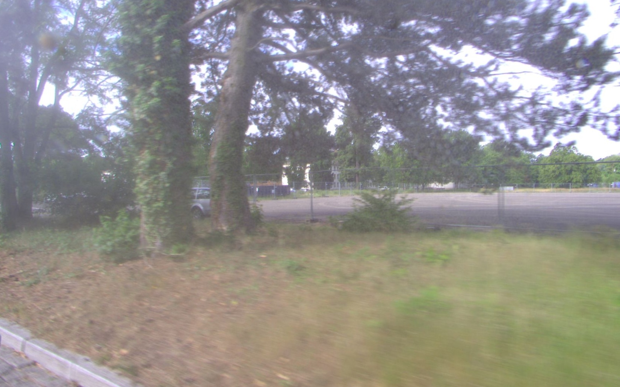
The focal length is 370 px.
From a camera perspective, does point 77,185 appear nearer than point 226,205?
No

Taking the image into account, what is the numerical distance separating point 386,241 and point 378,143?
7.59 metres

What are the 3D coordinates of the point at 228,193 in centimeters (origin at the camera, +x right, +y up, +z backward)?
(-178, 0, -822)

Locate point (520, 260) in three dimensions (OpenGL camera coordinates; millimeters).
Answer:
(3200, -979, -5464)

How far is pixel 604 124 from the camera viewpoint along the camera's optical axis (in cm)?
722

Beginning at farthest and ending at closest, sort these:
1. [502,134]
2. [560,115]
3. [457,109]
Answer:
[457,109], [502,134], [560,115]

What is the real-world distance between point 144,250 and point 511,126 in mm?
7740

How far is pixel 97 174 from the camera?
13.5 meters

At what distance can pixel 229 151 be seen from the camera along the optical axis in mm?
8407

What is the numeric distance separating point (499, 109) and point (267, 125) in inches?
394

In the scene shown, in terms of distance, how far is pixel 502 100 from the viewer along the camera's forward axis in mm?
7841

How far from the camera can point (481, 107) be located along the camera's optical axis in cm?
848

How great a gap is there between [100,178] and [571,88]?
46.5 feet

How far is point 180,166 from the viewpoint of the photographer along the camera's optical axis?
6.20 metres

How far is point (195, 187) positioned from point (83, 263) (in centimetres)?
196

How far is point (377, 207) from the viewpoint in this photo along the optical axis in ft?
36.3

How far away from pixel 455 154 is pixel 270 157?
8.57m

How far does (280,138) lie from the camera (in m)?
18.5

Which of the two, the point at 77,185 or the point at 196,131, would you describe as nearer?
the point at 196,131

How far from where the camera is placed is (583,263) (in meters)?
5.05

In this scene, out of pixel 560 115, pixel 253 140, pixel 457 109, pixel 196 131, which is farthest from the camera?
pixel 253 140

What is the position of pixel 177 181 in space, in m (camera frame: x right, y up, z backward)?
(-2.16, 0.20, -6.14)

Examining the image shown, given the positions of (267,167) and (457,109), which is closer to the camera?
(457,109)
